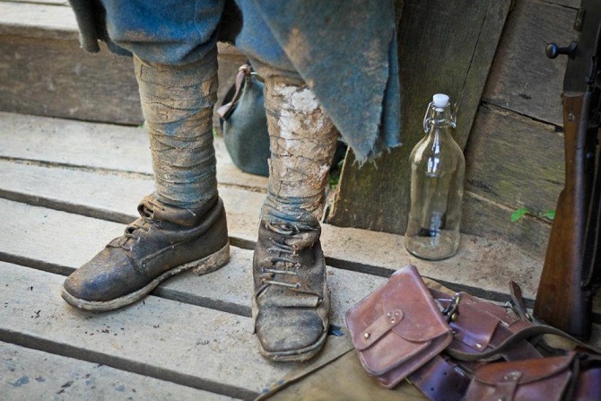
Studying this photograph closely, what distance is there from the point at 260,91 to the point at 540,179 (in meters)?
0.80

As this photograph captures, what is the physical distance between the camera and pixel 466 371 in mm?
1328

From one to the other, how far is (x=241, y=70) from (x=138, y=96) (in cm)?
51

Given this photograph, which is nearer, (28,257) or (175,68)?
(175,68)

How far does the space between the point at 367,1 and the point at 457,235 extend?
32.4 inches

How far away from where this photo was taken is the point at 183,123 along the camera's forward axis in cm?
151

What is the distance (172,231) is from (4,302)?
410mm

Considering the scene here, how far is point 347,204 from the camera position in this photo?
73.5 inches

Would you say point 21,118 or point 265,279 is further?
point 21,118

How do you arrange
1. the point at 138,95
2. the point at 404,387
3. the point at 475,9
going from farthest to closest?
the point at 138,95 > the point at 475,9 > the point at 404,387

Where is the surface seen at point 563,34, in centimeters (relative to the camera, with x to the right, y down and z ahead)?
(58, -37, 155)

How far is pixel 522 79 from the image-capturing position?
1.65 metres

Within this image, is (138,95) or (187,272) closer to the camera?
(187,272)

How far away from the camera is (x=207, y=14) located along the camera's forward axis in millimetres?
1359

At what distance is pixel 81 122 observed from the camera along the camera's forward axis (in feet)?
7.98

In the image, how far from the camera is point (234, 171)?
2.17 metres

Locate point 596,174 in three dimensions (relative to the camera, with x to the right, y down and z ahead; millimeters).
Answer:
(583, -51, 1387)

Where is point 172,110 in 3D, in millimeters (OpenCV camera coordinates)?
(-271, -190, 1495)

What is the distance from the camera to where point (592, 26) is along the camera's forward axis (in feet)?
4.44

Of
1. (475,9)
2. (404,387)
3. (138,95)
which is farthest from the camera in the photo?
(138,95)

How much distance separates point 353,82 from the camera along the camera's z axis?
4.19 ft

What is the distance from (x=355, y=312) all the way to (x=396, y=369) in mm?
170

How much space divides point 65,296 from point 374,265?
0.73 metres
